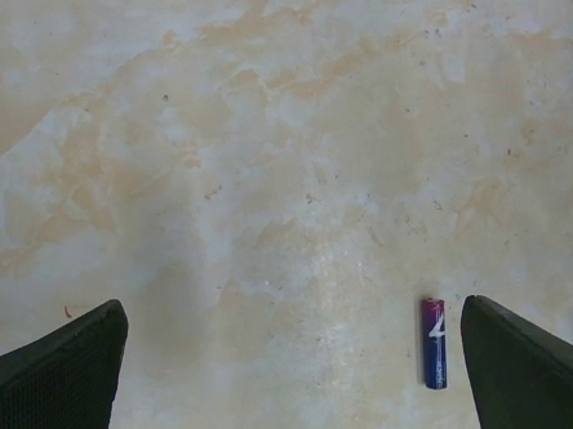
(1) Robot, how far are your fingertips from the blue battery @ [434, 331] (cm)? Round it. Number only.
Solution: 14
